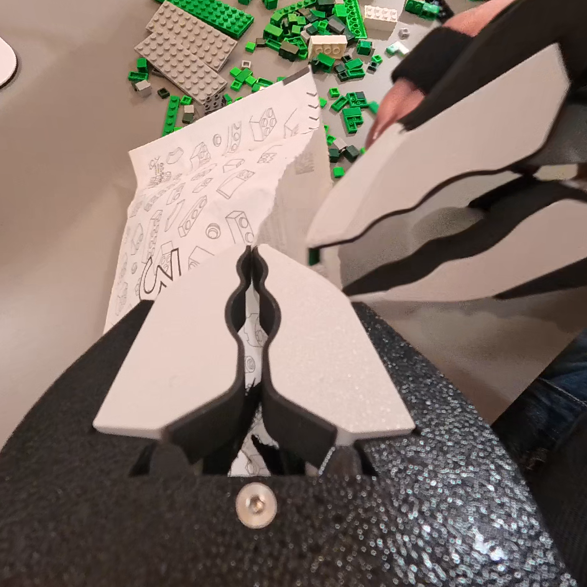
Please report the distance between the lens and the spot at pixel x=488, y=75. Reply in plain English.
Answer: In this image, the depth of the spot at pixel x=488, y=75 is roughly 4.0 inches.
Please report the distance between the lens and the spot at pixel x=16, y=473. Reply in plain English.
Answer: In this image, the depth of the spot at pixel x=16, y=473 is roughly 2.1 inches.
Please report the distance between the lens and the spot at pixel x=256, y=259. Reply in plain English.
Answer: In this image, the depth of the spot at pixel x=256, y=259 is roughly 4.6 inches.
Please report the distance between the lens and the spot at pixel x=276, y=467. Reply in plain English.
Answer: In this image, the depth of the spot at pixel x=276, y=467 is roughly 8.6 inches.
Please report the distance between the lens and the spot at pixel x=46, y=178. Reply in plain English.
Answer: In this image, the depth of the spot at pixel x=46, y=178 is roughly 9.1 inches.
Please report the distance between the lens and the spot at pixel x=536, y=455. Reply in plain English.
Answer: In this image, the depth of the spot at pixel x=536, y=455 is roughly 12.7 inches.
Work out how far the spot at pixel x=325, y=35 is from the camera's viewpoint. Reply in plain English.
Answer: From where the picture was taken, the spot at pixel x=325, y=35 is about 11.5 inches away.
